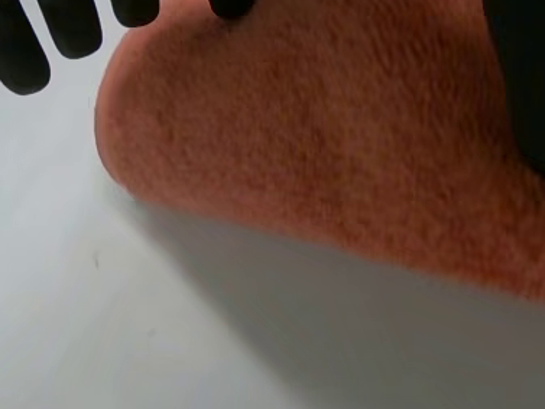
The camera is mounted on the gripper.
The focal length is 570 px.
Operator: camera to the spot at [503, 357] distance pls
Robot: 124 millimeters.
Operator: For this image, determine the depth of the spot at [119, 304].
Robot: 190 millimeters.
Operator: how far behind the spot at [496, 318], depth-wise, is the spot at [122, 301]?
Robot: 61 millimeters.
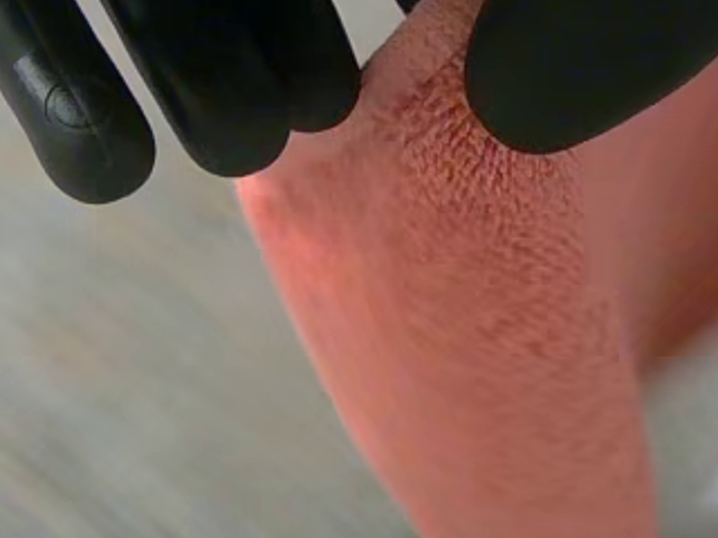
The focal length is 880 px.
Operator: camera to the spot at [70, 509] distance pls
Robot: 611 millimeters.
Operator: For this image, determine the depth of the spot at [701, 501].
Robot: 613 millimeters.
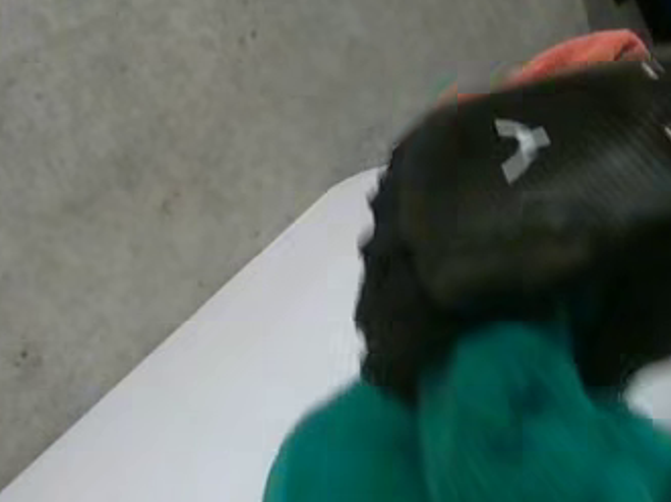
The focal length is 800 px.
Operator: camera to the spot at [332, 208] distance pls
Robot: 914 millimeters.
Operator: For this image, determine the depth of the spot at [318, 108].
Robot: 1015 millimeters.
